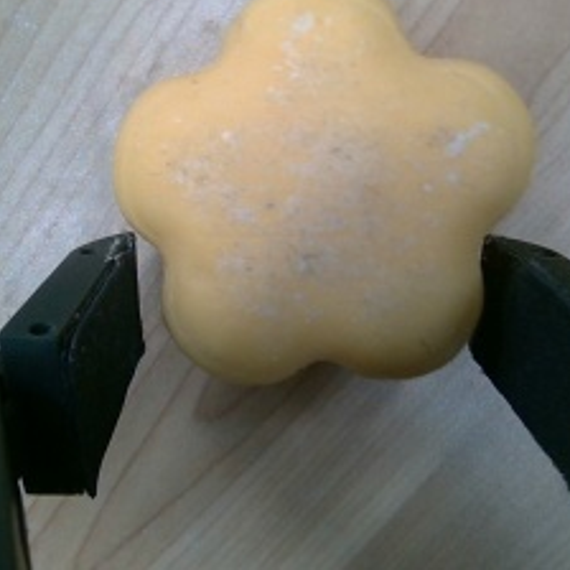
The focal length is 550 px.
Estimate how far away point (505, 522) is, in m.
0.120
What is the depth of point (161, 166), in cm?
7.5
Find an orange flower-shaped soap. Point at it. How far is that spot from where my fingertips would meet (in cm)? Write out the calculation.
Where the fingertips would meet: pixel (301, 274), depth ≈ 11.2 cm
Orange flower-shaped soap: pixel (324, 176), depth ≈ 7.3 cm
Forward = object depth - fingertip depth = 7.3 - 11.2 = -3.9 cm
Right of the fingertips ≈ 0.0 cm
Down from the fingertips ≈ -1.4 cm
Straight-line distance = sqrt(forward^2 + right^2 + down^2) = sqrt((-3.9)^2 + 0.0^2 + (-1.4)^2) = 4.1 cm
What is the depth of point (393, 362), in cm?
8.5
